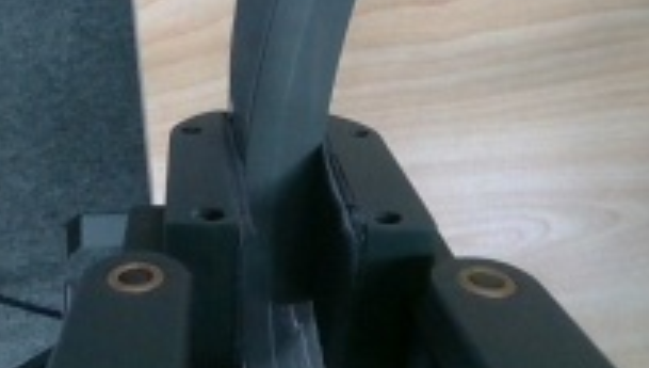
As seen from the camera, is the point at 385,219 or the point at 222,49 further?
the point at 222,49

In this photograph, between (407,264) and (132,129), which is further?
(132,129)

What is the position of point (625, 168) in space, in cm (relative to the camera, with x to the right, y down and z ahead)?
(13.9, -0.8, 35.4)

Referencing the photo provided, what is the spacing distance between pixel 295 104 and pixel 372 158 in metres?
0.013

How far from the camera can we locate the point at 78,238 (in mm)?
379

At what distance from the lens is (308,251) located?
3.82 inches

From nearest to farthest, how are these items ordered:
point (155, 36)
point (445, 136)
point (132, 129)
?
point (155, 36) → point (445, 136) → point (132, 129)

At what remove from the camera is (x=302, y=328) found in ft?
0.322

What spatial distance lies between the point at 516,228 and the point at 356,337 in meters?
0.277

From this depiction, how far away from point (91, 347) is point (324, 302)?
3.7cm

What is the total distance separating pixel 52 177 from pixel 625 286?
713 mm

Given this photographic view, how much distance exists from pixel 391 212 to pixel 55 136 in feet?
2.818

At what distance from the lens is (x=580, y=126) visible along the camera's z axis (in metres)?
0.339

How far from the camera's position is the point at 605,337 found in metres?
0.387

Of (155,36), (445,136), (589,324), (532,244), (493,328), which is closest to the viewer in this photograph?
(493,328)

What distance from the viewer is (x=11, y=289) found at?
0.907 metres

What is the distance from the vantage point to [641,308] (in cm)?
38.7

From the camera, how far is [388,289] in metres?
0.081

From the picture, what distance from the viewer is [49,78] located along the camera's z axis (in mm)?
835

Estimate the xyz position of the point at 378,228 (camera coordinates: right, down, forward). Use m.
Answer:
(0.006, 0.005, 0.079)

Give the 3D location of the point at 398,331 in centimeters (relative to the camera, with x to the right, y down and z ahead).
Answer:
(0.8, 1.7, 8.3)

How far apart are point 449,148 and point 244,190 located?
23.9cm

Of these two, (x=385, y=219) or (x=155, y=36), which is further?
(x=155, y=36)
